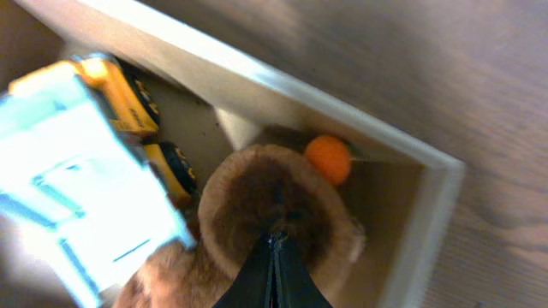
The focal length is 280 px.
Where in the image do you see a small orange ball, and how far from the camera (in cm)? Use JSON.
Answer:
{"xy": [327, 160], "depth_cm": 11.6}

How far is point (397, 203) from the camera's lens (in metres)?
0.114

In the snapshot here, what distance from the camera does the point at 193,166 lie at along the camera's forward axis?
177 mm

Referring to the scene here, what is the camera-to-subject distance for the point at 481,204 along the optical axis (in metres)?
0.224

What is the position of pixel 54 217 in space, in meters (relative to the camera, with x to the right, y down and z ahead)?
(-0.082, 0.025, 0.104)

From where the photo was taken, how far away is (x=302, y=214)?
0.107 m

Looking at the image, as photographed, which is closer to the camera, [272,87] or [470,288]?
[272,87]

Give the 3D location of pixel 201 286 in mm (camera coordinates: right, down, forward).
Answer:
(-27, 51, 106)

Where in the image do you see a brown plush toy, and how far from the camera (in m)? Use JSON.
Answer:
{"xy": [274, 201], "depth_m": 0.111}

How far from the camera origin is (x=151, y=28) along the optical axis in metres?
0.080

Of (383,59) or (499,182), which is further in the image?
(499,182)

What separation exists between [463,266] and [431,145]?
0.102 metres

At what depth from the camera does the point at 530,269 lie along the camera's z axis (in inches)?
9.22

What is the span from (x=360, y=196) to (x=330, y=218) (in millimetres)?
43

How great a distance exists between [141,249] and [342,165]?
0.090 m

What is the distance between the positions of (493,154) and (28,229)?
33.2cm

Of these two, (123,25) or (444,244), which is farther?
(444,244)

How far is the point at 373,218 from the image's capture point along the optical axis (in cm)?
12.5

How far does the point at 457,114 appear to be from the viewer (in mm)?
219
